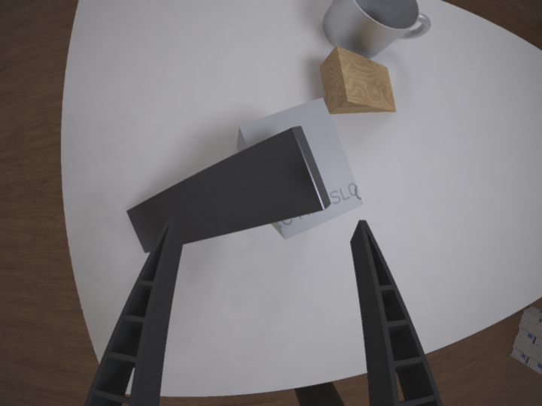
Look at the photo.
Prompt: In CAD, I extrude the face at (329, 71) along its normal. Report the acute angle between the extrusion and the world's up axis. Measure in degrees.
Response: 90

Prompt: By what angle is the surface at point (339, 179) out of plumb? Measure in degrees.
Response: 90

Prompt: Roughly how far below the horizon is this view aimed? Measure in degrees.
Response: 81

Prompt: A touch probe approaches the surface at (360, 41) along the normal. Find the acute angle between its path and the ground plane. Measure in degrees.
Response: 0

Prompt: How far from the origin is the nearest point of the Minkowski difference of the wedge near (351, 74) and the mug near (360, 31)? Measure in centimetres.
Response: 0.8

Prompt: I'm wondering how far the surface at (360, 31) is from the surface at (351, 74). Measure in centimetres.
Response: 4.4

